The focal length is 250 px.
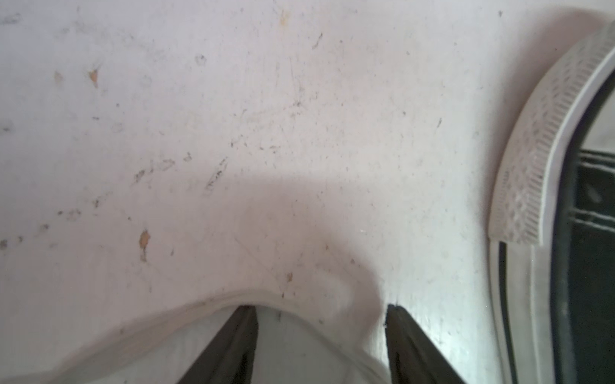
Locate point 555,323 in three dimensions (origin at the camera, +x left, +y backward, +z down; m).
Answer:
(-0.084, -0.084, 0.042)

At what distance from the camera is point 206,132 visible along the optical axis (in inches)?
3.96

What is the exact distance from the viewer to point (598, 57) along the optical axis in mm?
82

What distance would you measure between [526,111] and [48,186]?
0.614ft

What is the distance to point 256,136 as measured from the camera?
0.102 metres

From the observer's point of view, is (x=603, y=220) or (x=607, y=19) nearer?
(x=603, y=220)

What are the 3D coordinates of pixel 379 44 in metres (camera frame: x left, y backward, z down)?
(-0.031, -0.105, -0.060)

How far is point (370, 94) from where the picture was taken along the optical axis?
0.342ft

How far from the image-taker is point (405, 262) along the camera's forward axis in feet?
0.346

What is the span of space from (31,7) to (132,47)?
0.124 feet

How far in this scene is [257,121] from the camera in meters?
0.102

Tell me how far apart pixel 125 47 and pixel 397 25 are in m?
0.111

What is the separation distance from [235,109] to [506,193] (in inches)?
4.41

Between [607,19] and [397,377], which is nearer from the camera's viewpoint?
[397,377]

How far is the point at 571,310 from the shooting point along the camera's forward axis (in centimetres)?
8.3

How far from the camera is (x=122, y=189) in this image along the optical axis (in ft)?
0.325

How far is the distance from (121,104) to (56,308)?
0.239 feet

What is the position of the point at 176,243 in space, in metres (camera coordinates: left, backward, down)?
(0.049, -0.100, 0.018)

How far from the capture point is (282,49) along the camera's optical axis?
102 millimetres
